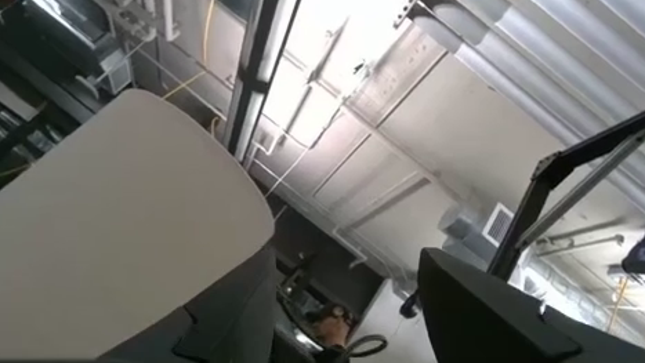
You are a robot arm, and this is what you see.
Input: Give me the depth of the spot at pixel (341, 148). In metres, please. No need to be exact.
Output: 3.7 m
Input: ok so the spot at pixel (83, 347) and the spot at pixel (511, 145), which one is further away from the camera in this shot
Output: the spot at pixel (511, 145)
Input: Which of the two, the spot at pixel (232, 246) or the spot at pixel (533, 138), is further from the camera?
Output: the spot at pixel (533, 138)
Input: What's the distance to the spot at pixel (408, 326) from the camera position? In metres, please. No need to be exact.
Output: 4.9 m
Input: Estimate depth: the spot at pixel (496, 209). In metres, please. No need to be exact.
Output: 3.3 m
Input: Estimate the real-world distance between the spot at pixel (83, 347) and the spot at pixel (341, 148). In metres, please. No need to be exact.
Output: 3.5 m
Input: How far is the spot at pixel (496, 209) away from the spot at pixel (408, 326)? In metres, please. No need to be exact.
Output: 2.2 m
